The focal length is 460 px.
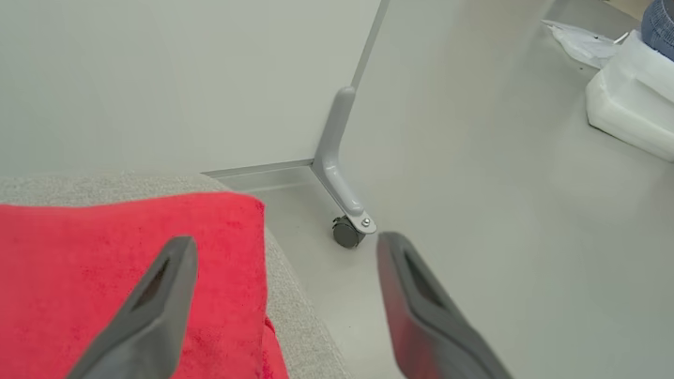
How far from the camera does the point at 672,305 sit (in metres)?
1.029

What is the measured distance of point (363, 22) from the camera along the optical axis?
31.88 inches

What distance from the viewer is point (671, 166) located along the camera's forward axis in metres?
1.581

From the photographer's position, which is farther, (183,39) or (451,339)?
(183,39)

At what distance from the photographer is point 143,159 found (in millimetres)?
716

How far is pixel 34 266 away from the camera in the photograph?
7.81 inches

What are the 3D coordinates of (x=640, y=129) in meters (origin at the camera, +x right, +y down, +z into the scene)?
(0.920, -0.179, 1.550)

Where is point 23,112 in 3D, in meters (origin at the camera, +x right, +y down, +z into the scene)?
(-0.420, -0.106, 0.572)

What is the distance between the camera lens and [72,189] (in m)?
0.333

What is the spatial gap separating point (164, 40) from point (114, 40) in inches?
2.73

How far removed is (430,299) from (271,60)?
71.6 centimetres

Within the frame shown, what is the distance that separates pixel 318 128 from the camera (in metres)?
0.912

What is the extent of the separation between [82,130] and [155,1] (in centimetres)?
21.6

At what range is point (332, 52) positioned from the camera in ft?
2.683

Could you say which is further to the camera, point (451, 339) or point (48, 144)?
point (48, 144)

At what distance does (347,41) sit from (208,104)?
26.7cm

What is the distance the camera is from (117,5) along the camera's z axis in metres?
0.562

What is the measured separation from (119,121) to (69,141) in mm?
78

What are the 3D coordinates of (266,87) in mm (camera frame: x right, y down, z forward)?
(-121, -171, 785)

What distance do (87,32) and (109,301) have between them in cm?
48.8
